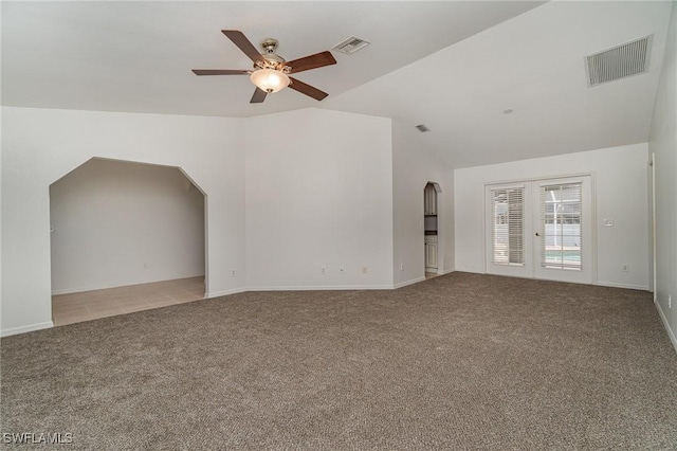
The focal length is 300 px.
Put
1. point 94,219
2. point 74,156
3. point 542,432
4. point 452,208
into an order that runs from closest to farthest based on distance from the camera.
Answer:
point 542,432 → point 74,156 → point 94,219 → point 452,208

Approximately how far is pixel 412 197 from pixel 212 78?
4.04m

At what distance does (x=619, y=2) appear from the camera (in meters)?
2.80

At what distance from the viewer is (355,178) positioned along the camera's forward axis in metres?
5.53

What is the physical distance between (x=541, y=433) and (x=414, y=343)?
1.38m

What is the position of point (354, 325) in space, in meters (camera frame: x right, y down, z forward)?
(0.20, 1.19, 3.61)

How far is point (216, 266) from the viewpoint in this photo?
5168mm

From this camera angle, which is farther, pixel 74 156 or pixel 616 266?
pixel 616 266

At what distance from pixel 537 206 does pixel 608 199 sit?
111 centimetres

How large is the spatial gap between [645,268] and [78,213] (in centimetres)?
1018

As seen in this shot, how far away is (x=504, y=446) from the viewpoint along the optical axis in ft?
5.34

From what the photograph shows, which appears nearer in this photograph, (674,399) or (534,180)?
(674,399)

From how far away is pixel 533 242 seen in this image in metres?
6.38

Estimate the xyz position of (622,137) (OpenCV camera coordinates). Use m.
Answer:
(4.79, -1.49, 5.11)

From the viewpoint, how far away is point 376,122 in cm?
550

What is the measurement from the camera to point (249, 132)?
5.47 meters

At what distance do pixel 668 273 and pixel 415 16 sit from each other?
12.5 feet

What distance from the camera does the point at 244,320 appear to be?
388 centimetres

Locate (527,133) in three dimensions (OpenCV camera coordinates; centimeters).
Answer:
(341, -165, 546)

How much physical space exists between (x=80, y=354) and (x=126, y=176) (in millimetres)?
4414

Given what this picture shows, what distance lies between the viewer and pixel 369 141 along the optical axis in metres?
5.52

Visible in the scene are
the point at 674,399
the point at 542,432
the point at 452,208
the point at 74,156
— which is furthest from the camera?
the point at 452,208
